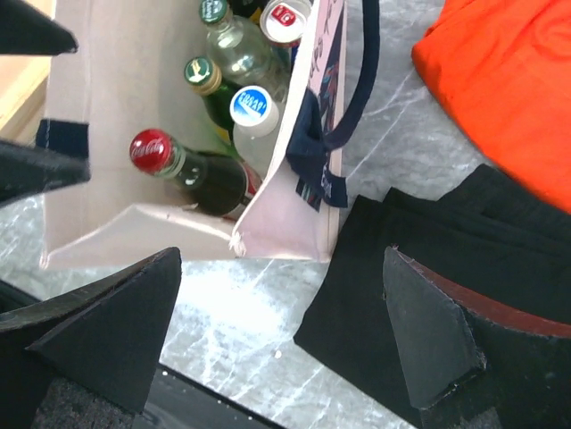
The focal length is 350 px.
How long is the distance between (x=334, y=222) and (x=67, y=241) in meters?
0.275

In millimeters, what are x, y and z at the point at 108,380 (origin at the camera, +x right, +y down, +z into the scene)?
(-51, 46, 95)

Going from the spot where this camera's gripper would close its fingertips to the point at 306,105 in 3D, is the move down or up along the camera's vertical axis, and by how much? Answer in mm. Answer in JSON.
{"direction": "up", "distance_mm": 75}

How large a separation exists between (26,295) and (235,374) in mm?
331

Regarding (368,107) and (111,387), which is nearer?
(111,387)

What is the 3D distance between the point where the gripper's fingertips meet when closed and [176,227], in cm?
7.6

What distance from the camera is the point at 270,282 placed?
0.431 meters

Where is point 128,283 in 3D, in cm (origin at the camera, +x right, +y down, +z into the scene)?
(-5.0, 2.2, 10.6)

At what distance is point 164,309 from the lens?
0.436ft

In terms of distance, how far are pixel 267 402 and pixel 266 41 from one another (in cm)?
40.4

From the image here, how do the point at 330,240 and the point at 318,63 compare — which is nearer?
the point at 318,63

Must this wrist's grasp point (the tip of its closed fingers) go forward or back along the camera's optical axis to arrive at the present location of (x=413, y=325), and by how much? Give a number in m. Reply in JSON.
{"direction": "back", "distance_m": 0.043}

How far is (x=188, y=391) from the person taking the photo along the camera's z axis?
43.2 centimetres

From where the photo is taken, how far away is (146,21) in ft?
0.986

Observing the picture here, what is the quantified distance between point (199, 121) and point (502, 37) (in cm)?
34.9

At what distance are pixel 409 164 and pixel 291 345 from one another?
256 millimetres

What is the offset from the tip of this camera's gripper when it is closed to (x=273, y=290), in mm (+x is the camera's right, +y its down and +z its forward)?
(-18, 77, 279)

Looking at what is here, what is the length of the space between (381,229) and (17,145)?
332 mm

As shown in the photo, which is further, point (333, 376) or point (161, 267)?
point (333, 376)

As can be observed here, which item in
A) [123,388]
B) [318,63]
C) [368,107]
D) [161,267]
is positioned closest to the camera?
[123,388]

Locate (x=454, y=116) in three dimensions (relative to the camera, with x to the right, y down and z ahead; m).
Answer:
(0.187, -0.110, 0.401)

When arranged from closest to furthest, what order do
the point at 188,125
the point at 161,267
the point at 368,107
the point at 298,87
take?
the point at 161,267 → the point at 298,87 → the point at 188,125 → the point at 368,107

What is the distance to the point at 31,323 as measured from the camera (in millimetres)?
70

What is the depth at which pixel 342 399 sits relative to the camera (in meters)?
0.396

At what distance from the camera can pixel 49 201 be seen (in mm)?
216

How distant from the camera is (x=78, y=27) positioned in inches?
9.54

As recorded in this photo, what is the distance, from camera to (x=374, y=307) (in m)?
0.385
